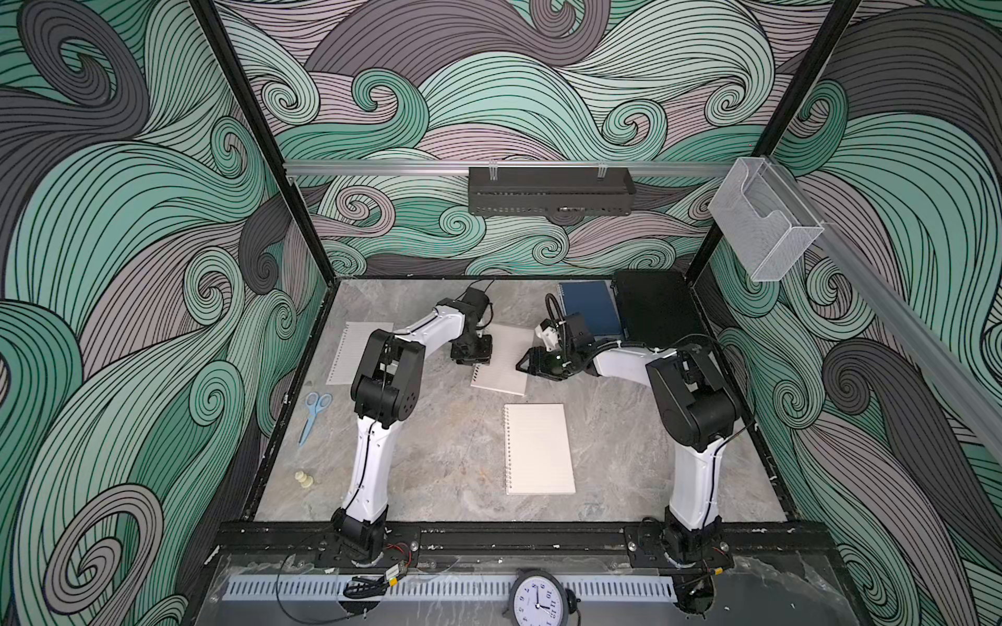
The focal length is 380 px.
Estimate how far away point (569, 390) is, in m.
0.977
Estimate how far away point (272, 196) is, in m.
0.972
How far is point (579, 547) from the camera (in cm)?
75.9
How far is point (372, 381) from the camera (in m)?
0.598
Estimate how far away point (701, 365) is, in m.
0.559
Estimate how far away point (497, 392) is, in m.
0.974
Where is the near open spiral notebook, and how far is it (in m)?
(537, 460), 0.851 m
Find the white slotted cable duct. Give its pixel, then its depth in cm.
(236, 588), 71.0 cm
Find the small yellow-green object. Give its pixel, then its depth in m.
(306, 481), 0.806 m
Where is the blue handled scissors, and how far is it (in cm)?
(316, 402), 94.4 cm
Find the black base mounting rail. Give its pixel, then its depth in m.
(273, 538), 0.762 m
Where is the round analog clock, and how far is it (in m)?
(537, 597), 0.676 m
